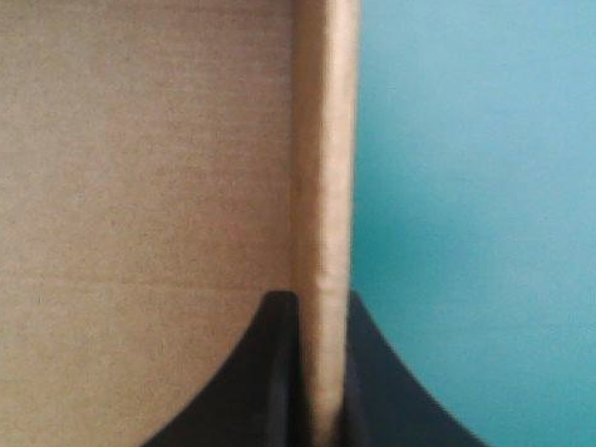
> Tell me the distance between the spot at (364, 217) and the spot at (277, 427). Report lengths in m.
0.103
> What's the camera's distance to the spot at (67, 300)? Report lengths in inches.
6.9
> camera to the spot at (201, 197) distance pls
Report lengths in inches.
6.7
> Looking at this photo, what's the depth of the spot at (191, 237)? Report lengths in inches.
6.8
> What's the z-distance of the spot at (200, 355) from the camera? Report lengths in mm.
179
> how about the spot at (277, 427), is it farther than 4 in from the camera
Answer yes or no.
No.
